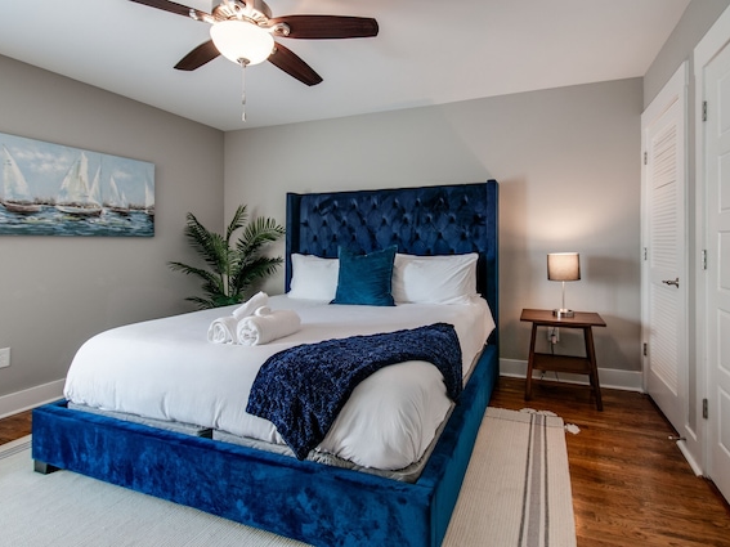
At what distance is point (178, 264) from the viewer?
410cm

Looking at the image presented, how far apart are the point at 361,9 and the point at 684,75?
1810 mm

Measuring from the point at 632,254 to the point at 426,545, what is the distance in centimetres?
295

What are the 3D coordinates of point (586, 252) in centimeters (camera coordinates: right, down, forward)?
(179, -17, 347)

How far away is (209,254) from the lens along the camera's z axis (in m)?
4.38

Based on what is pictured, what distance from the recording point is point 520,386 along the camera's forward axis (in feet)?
11.3

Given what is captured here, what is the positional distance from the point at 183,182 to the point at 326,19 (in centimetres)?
288

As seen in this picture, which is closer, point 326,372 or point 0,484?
point 326,372

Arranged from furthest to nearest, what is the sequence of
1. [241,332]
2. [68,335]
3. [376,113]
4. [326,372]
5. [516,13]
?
[376,113], [68,335], [516,13], [241,332], [326,372]

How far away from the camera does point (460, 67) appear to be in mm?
3091

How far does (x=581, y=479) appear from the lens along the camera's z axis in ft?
6.85

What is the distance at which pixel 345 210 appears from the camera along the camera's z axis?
407cm

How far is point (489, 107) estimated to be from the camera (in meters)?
3.70

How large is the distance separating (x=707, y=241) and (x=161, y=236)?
4.10m

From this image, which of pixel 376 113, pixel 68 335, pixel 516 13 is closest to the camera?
pixel 516 13

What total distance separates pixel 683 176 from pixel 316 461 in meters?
2.49

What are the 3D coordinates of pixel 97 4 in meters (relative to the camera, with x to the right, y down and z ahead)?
(-1.46, -1.46, 2.23)

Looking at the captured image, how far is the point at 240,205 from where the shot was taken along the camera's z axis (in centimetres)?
474

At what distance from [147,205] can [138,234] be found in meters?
0.29

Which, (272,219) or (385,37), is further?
(272,219)

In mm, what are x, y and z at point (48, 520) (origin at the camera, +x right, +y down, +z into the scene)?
(-1324, 1032, 1711)

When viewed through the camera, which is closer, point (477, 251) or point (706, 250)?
point (706, 250)

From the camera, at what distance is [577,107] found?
11.4 feet
